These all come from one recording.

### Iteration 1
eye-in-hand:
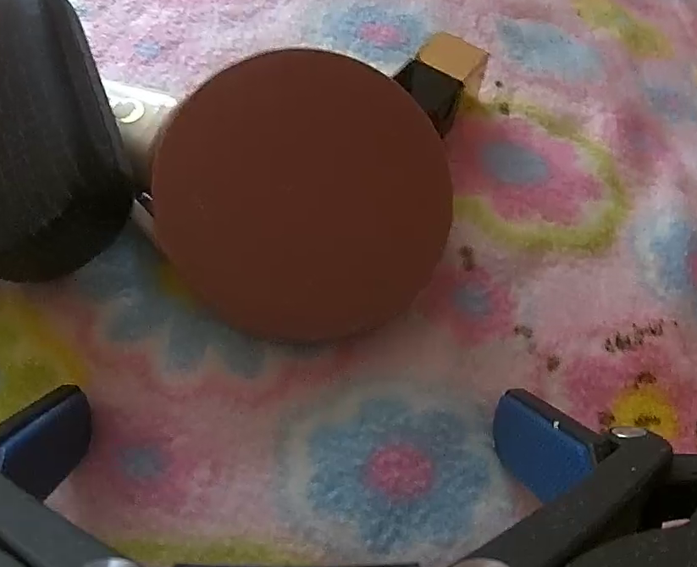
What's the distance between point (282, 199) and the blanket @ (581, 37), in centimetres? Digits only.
17.3

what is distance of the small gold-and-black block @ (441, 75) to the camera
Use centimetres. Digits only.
18.3

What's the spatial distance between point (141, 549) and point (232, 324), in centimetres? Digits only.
5.8


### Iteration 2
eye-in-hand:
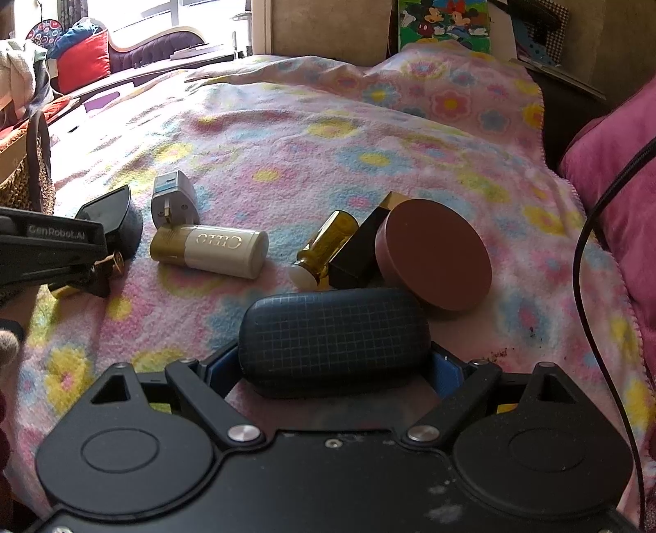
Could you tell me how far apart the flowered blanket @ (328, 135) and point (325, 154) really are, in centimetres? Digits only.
4.2

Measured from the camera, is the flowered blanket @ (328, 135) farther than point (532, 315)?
Yes


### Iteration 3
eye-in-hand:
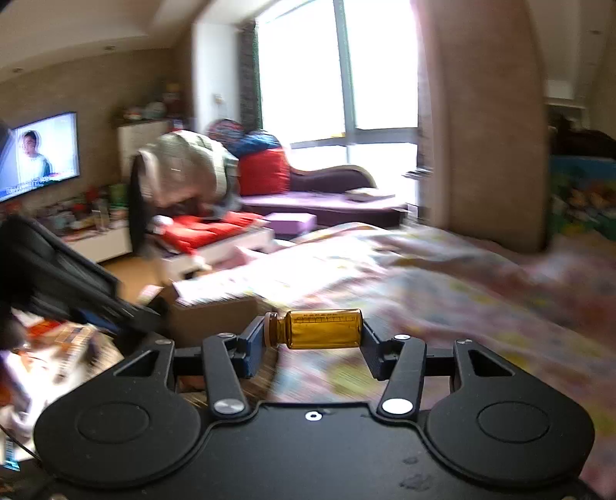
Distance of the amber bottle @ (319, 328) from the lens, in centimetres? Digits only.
12.2

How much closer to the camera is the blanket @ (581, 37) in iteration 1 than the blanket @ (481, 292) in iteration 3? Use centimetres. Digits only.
25.4

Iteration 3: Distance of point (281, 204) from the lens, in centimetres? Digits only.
169.0

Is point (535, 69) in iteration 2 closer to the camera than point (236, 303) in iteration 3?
No

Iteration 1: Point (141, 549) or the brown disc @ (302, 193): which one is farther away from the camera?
brown disc @ (302, 193)

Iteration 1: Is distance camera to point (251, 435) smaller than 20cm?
Yes

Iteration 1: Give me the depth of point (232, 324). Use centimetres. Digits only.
15.2

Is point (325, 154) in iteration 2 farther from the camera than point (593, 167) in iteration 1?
Yes

